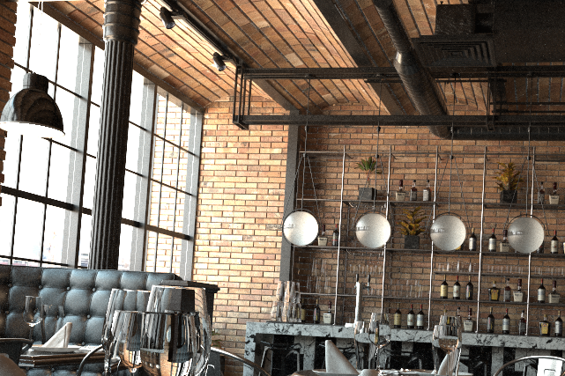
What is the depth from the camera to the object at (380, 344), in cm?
315.1
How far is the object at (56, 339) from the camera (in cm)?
359.3
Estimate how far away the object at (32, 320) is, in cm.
373.2
